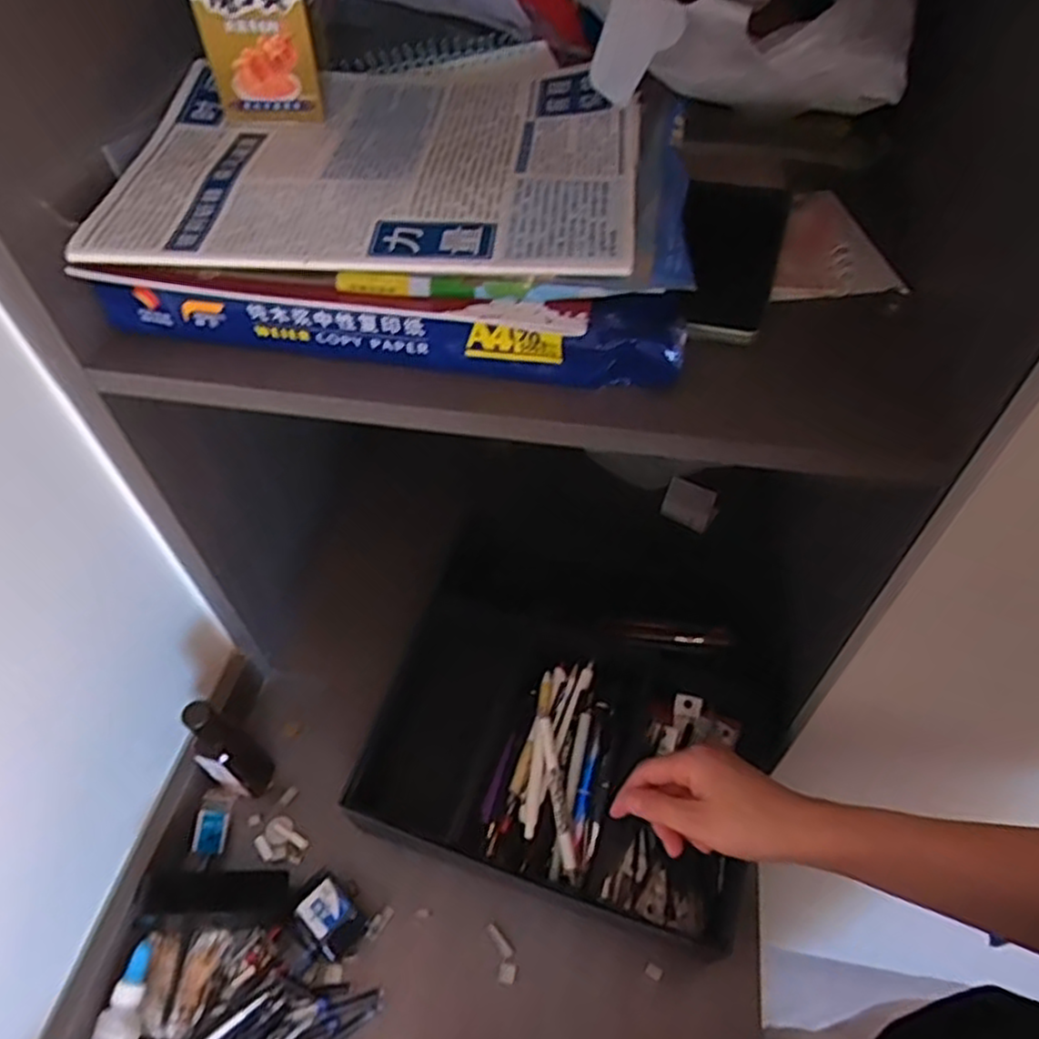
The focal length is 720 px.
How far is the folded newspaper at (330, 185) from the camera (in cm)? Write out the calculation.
Endpoints: (68, 239), (635, 254)
Actual size ≈ 33.8 cm
Apparent size = √((635 − 68)² + (254 − 239)²) = 567 px
Depth = focal length × actual size / apparent size = 720 × 33.8 / 567 = 42.9 cm
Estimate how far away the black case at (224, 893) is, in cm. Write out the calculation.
Endpoints: (141, 896), (291, 896)
Actual size ≈ 11.9 cm
Apparent size = 291 − 141 = 150 px
Depth = focal length × actual size / apparent size = 720 × 11.9 / 150 = 57.1 cm
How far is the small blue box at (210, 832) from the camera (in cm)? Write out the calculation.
Endpoints: (210, 808), (210, 857)
Actual size ≈ 4.2 cm
Apparent size = 857 − 808 = 49 px
Depth = focal length × actual size / apparent size = 720 × 4.2 / 49 = 61.7 cm
